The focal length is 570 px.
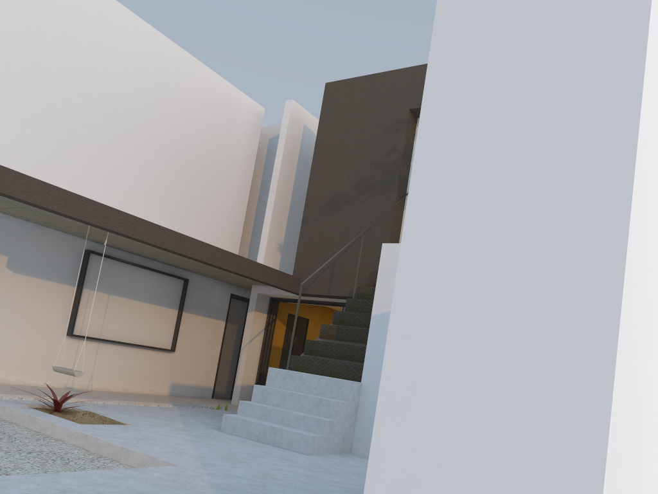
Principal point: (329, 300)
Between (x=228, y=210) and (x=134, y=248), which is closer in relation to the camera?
(x=134, y=248)

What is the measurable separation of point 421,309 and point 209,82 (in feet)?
32.6

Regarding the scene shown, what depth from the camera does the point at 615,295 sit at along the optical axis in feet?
3.54

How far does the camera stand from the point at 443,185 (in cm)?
133

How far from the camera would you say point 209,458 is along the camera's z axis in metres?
4.32

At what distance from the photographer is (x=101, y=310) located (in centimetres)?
863

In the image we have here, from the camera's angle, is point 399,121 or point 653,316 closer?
point 653,316

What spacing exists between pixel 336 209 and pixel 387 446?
8.21 meters

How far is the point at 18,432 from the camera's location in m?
4.69

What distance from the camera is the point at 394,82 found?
30.0 ft

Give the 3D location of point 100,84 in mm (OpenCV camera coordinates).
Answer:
(-3384, -3198, 8405)

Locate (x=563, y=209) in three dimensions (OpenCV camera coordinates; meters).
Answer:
(0.48, -0.19, 1.16)

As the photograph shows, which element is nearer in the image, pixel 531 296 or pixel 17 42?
pixel 531 296

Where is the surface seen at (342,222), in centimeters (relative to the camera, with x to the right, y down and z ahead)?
(21, -126, 917)

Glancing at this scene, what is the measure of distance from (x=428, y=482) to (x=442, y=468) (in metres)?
0.04

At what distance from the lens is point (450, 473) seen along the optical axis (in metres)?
1.19

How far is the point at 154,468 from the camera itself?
3.65m

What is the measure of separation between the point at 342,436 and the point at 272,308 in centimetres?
520

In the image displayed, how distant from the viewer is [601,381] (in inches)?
41.9

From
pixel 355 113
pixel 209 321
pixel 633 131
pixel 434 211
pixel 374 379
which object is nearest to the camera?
pixel 633 131

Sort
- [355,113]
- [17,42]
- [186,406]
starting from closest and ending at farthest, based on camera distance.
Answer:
1. [17,42]
2. [186,406]
3. [355,113]

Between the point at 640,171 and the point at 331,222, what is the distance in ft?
26.9

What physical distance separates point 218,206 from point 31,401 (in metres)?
5.51
